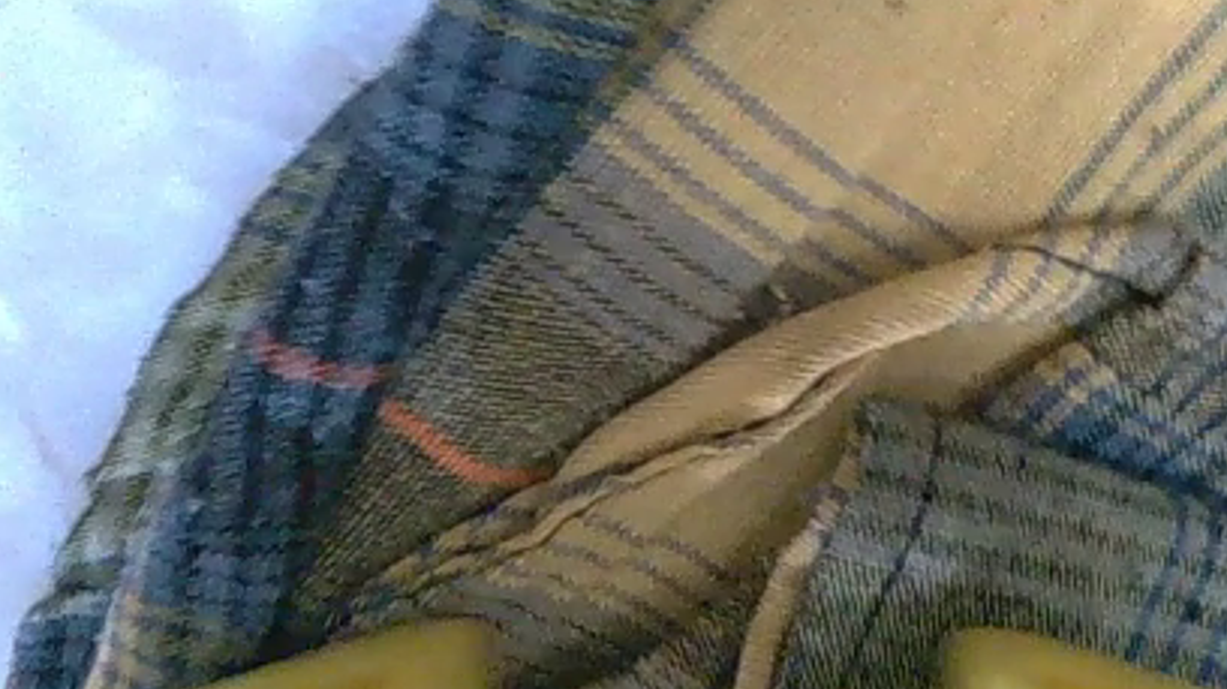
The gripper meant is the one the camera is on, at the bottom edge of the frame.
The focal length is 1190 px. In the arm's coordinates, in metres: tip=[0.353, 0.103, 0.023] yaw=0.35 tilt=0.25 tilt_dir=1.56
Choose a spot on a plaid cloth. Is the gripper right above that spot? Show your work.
Plaid cloth: at (819, 422)
Where the gripper would land: (718, 682)
Gap right in the picture ≈ 0.008 m
Gap up in the picture ≈ 0.021 m
Picture right, in the arm's axes = (cos(yaw), sin(yaw)) = (cos(0.35), sin(0.35)) = (0.939, 0.343)
Picture up, in the arm's axes = (-sin(yaw), cos(yaw)) = (-0.343, 0.939)
Move = gap right × picture right + gap up × picture up = 0.008 × (0.939, 0.343) + 0.021 × (-0.343, 0.939) = (0.000, 0.022) m
Goal = tip + move = (0.353, 0.103) + (0.000, 0.022) = (0.353, 0.125) m
Length of the move = √(0.000² + 0.022²) = 0.022 m
Lined up (within 0.02 m)? 0.022 ≥ 0.02, so no
